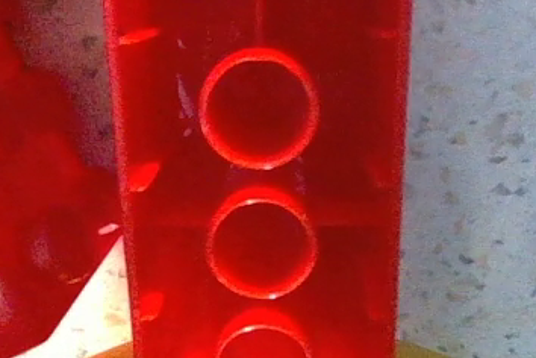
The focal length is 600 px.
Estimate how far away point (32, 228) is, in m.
0.068
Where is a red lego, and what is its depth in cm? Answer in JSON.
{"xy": [258, 237], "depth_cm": 6.6}
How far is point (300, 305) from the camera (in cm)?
6.9
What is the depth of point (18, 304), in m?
0.063
